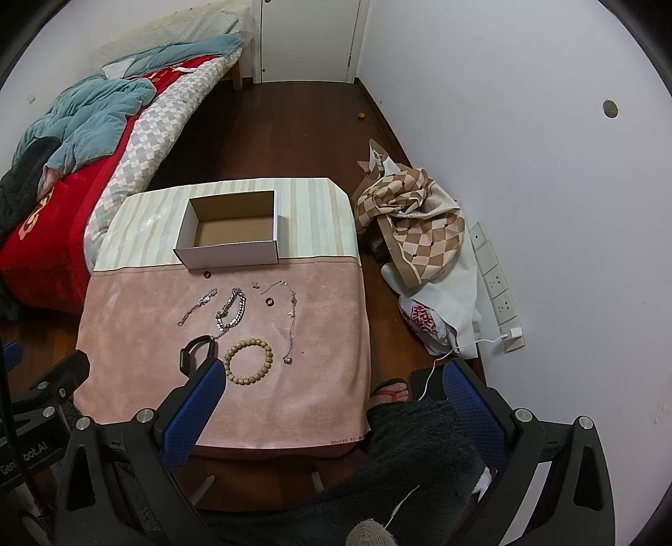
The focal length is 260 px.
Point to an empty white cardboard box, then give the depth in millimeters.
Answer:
(229,252), 406 millimeters

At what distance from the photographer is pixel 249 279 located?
43.8 cm

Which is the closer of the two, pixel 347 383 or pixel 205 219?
pixel 347 383

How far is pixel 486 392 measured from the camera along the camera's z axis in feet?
0.248

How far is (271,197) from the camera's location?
45.8 centimetres

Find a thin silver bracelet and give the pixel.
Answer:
(196, 307)

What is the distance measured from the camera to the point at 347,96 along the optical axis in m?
1.719

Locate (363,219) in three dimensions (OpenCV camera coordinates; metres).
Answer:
(0.097, -0.219, 0.840)

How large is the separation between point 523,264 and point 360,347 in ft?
1.798

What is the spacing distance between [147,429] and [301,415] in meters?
0.333

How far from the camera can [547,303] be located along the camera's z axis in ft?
1.664

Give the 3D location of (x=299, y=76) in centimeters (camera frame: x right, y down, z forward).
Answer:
(-31.6, -190.4, 177.9)

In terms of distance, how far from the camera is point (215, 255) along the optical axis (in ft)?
1.342

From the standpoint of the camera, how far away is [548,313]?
19.75 inches

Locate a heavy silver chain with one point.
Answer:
[230,311]

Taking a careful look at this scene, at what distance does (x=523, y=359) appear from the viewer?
0.586 metres

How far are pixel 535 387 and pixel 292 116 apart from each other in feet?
6.282

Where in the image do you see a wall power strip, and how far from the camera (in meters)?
(498, 286), 0.703 meters

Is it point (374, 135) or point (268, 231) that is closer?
point (268, 231)

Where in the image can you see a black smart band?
[193, 344]

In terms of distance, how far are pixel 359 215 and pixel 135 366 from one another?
775 millimetres

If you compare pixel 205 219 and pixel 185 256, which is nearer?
pixel 185 256

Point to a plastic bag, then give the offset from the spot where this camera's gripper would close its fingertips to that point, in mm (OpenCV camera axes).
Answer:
(429, 319), offset (279, 65, 597)
